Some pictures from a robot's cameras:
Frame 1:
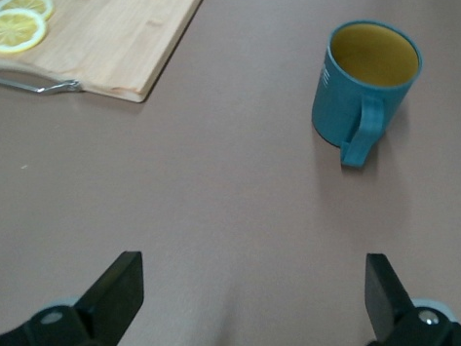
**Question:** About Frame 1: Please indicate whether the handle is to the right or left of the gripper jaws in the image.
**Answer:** Right.

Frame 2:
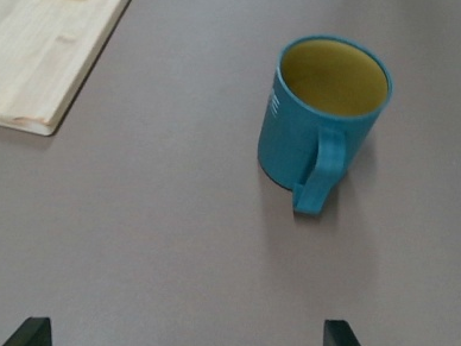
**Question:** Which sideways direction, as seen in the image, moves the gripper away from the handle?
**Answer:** Left.

